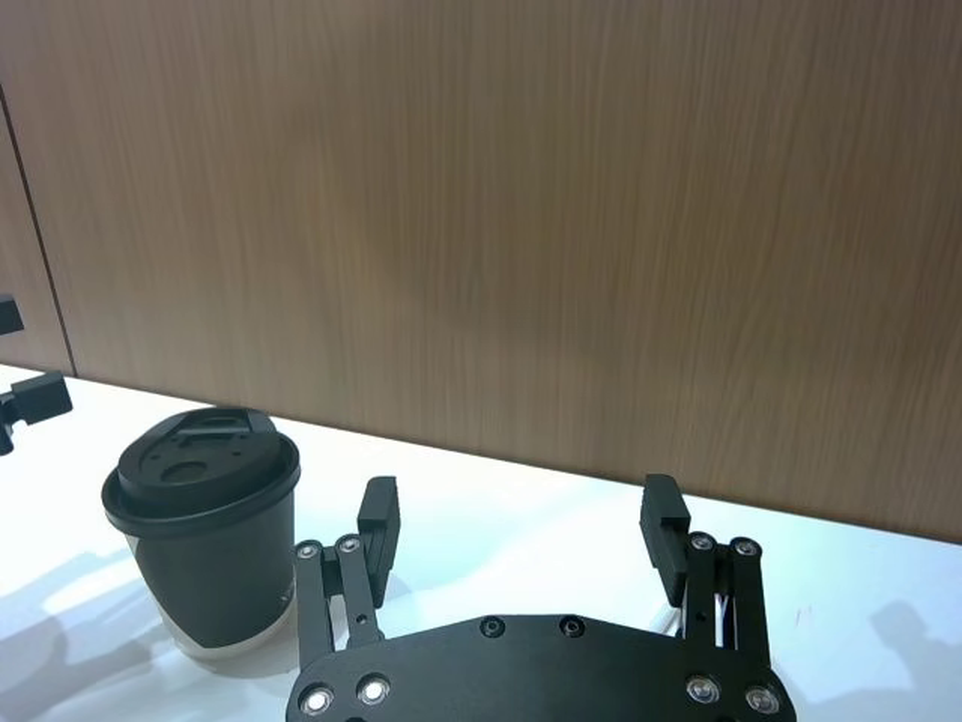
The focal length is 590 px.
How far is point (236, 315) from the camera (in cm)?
52.0
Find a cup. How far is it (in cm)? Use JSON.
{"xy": [203, 527], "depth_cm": 25.1}
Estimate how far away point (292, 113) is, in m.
0.432
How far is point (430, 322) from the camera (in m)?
0.459
